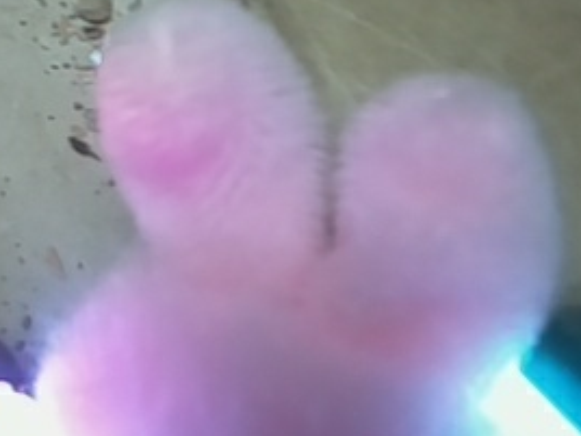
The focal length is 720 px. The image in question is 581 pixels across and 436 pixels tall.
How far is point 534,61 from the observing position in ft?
0.335

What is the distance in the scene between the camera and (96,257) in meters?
0.081

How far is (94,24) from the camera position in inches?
3.46

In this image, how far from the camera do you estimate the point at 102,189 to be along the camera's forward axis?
0.268 ft

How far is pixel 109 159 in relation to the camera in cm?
8.1

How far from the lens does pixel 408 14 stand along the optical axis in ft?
0.318

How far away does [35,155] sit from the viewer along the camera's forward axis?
0.085 meters

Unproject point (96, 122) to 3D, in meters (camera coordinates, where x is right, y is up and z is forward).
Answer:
(-0.023, 0.011, 0.083)

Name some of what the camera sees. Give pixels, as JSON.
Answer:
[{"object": "pink bunny", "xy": [304, 335]}]

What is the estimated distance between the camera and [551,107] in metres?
0.102
